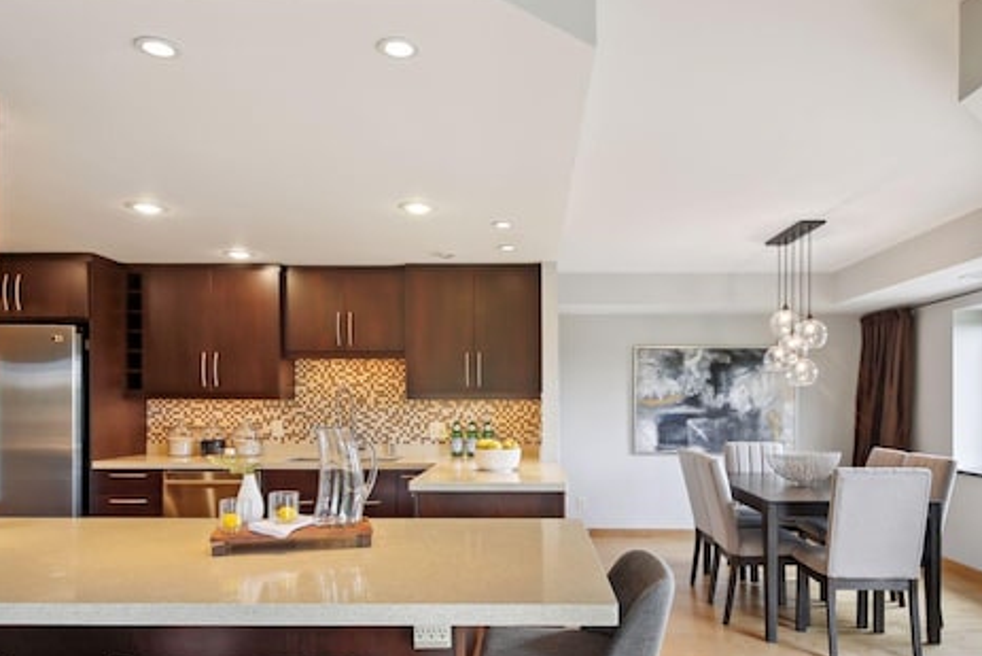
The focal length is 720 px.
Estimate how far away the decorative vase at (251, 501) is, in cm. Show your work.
Endpoints: (250, 472), (250, 523)
Real span ~ 14.5 cm
Span in the image = 523 - 472 = 51 px
Depth = focal length * real span / span in the image = 720 * 14.5 / 51 = 204.7 cm
